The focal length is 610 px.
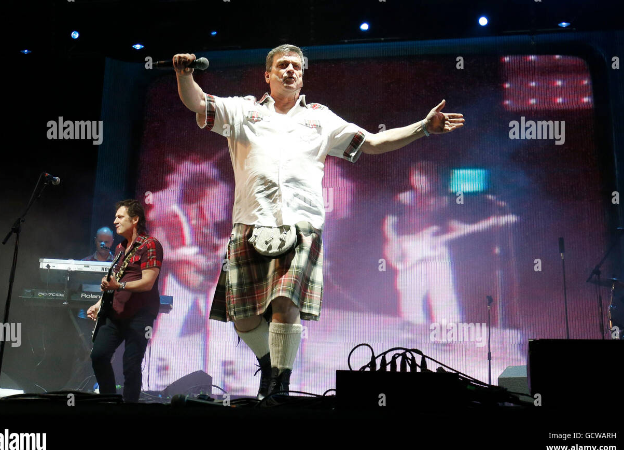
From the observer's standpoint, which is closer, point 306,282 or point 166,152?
point 306,282

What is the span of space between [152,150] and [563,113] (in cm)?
494

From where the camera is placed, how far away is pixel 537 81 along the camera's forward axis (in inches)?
282

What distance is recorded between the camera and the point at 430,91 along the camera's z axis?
7.31 m

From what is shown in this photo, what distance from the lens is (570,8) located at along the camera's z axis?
20.6ft

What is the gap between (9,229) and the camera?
6774 millimetres

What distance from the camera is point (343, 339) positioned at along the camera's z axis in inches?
271

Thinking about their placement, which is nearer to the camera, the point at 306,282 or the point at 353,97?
the point at 306,282

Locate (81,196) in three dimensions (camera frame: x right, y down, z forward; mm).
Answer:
(-2661, -332, 6980)

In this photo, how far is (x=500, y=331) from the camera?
676cm

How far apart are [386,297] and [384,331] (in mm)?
379

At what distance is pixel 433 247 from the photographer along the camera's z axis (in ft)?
22.9

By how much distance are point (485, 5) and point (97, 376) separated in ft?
16.6

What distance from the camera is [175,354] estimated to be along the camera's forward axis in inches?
276

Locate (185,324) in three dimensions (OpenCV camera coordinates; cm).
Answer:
(-148, 117, 709)

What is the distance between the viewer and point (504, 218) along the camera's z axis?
6971 millimetres

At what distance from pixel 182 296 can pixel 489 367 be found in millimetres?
3513

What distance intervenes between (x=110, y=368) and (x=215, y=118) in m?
2.26

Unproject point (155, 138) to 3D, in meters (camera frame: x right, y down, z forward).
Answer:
(-1.94, -1.08, 7.54)

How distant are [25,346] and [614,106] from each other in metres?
7.04
